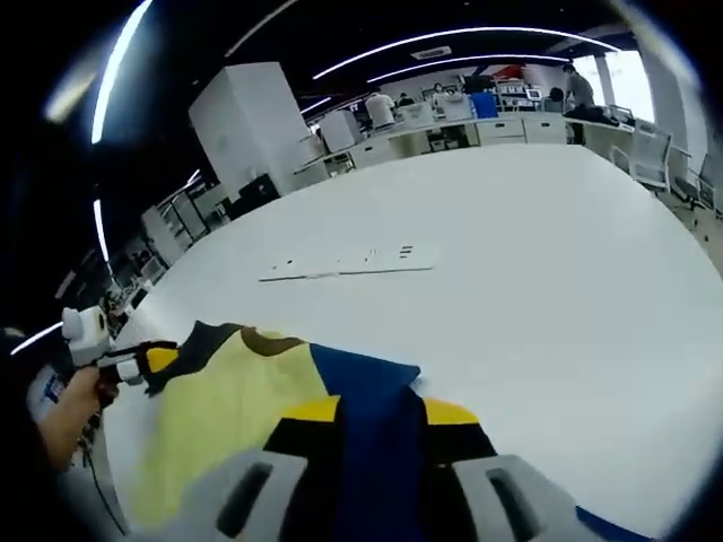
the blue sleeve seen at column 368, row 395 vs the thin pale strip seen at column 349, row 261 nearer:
The blue sleeve.
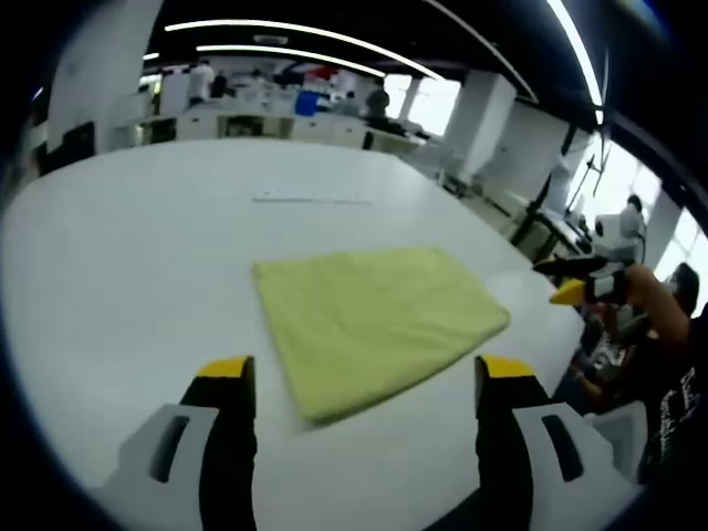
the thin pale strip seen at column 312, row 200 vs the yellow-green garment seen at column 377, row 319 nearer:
The yellow-green garment.
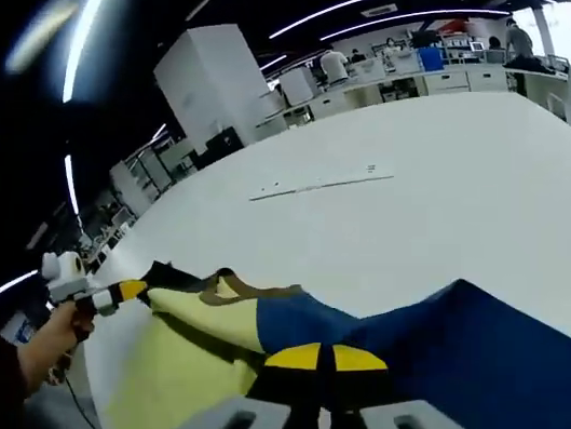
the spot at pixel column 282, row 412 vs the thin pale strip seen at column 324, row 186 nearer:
The spot at pixel column 282, row 412.
